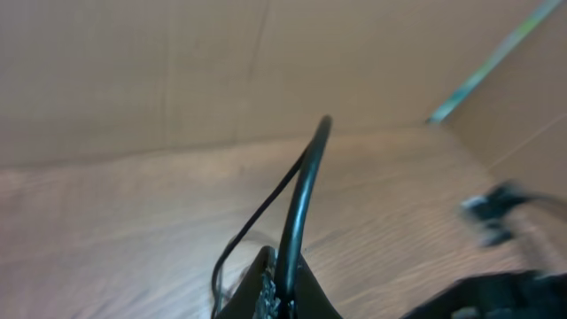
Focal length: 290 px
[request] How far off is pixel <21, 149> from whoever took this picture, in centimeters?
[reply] about 44.9 cm
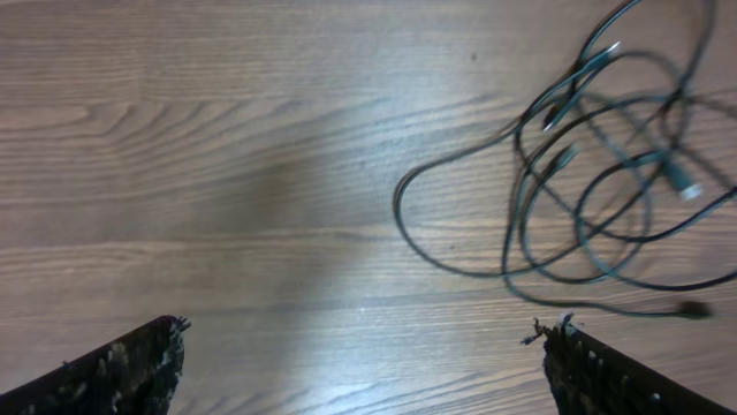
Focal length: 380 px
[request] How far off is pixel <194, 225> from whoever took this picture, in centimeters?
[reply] about 34.7 cm
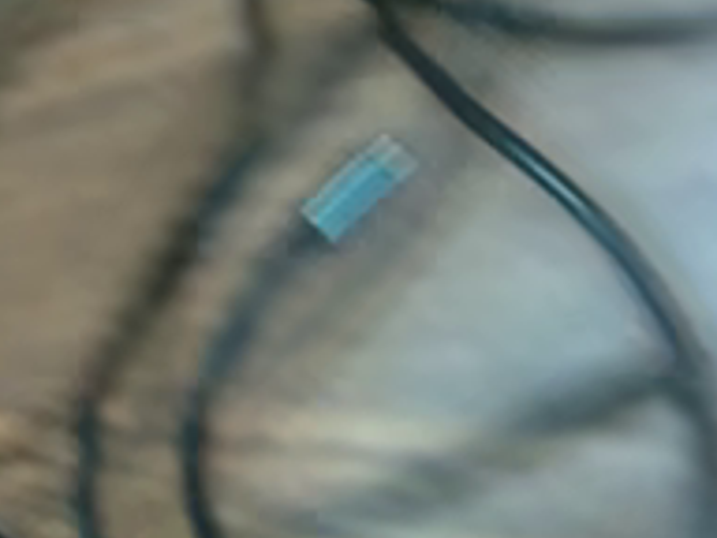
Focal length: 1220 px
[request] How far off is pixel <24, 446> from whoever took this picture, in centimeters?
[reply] about 32.6 cm
